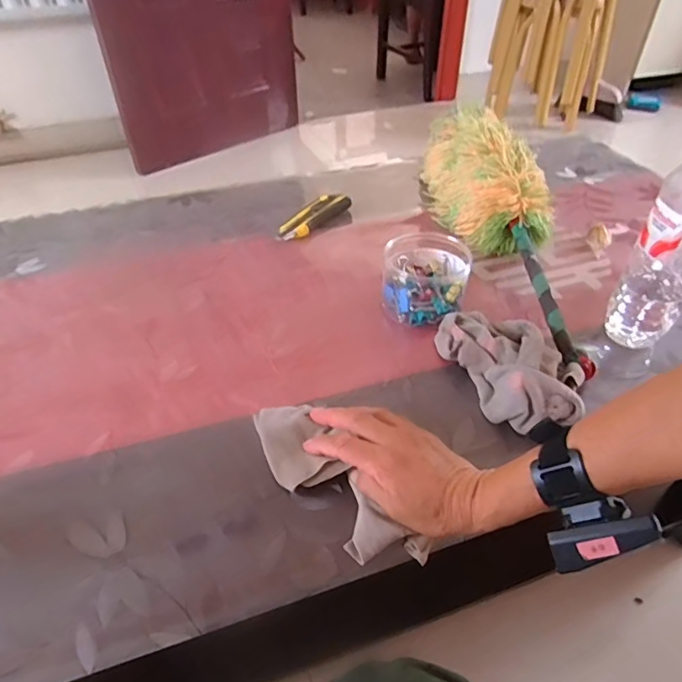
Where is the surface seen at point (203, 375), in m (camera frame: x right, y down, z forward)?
(-0.142, 0.040, 0.547)

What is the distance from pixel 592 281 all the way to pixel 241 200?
540 mm

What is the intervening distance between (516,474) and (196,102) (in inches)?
93.55

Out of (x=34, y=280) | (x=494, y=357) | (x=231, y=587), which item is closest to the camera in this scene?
(x=231, y=587)

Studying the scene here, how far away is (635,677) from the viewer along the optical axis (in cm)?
78.0

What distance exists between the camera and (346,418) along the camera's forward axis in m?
0.447

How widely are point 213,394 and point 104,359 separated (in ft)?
0.439

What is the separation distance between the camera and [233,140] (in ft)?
8.260

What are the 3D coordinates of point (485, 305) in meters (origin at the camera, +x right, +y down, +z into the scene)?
(0.184, -0.040, 0.676)

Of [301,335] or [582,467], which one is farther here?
[301,335]

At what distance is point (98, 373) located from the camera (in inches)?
21.76

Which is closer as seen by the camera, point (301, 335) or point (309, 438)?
point (309, 438)

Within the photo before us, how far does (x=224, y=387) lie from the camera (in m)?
0.535

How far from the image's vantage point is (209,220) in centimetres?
83.0

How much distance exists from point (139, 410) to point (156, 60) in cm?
206.9

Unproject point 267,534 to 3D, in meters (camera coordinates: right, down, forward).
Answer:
(-0.060, 0.159, 0.407)

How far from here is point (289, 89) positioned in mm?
2634

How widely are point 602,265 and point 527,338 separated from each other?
0.283 metres

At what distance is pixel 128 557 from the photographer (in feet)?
1.291

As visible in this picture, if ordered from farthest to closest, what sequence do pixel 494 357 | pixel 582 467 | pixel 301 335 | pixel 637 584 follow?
1. pixel 637 584
2. pixel 301 335
3. pixel 494 357
4. pixel 582 467

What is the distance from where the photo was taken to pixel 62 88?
92.02 inches

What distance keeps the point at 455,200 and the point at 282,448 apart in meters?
0.499

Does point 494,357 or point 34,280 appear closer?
point 494,357
